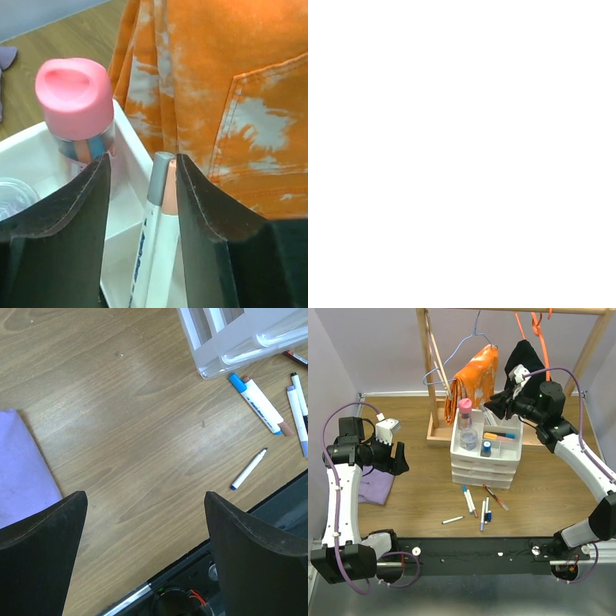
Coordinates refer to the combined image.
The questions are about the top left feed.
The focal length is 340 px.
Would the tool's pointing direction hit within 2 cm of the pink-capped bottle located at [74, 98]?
no
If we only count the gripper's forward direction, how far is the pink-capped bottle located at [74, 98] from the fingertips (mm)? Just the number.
44
